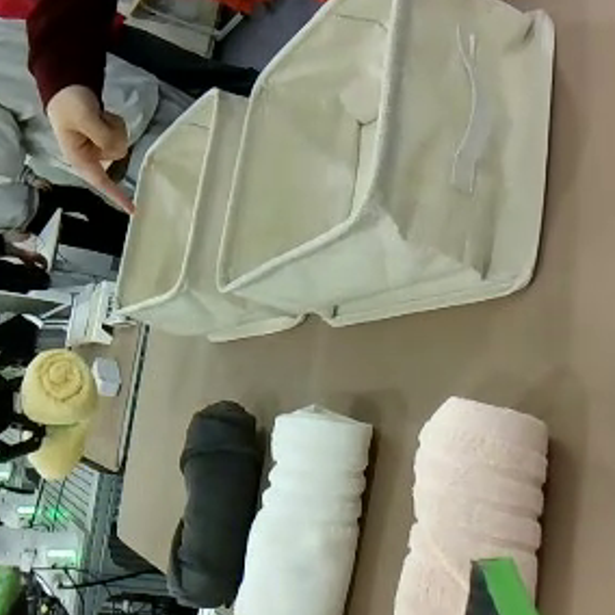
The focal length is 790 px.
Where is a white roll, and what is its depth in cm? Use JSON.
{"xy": [302, 544], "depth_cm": 58.6}
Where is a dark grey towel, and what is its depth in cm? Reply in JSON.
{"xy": [221, 460], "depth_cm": 77.9}
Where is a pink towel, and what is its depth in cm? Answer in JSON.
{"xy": [481, 458], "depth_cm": 42.9}
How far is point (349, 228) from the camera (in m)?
0.462
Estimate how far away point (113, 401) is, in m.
2.228
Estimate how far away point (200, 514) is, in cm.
77.9
